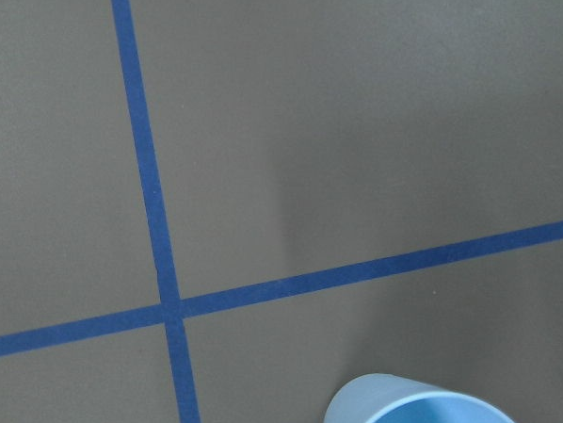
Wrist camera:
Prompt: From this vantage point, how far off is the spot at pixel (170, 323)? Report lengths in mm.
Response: about 235 mm

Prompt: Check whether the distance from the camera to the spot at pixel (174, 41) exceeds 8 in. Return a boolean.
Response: true

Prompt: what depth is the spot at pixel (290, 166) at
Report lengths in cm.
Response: about 24.9 cm

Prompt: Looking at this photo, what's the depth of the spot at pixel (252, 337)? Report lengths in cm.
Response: about 23.7 cm

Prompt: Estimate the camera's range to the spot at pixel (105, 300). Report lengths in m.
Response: about 0.234 m

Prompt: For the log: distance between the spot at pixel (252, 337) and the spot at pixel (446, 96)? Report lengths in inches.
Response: about 7.1 in

